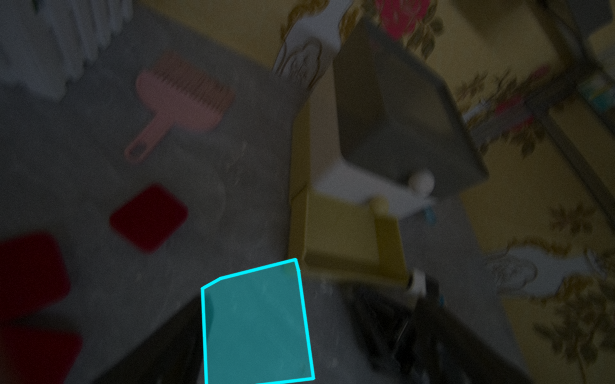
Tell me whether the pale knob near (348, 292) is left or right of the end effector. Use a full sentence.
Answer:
Aligning the TCP with the pale knob near (348, 292) requires a shift to the right.
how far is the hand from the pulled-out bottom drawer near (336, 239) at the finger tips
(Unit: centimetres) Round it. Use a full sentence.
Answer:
From the fingertips, the distance to the pulled-out bottom drawer near (336, 239) comes to 29 cm.
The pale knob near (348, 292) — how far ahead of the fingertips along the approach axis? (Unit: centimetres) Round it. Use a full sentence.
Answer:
Counting only the direction the gripper points, the pale knob near (348, 292) is ahead of the jaw tips by 16 cm.
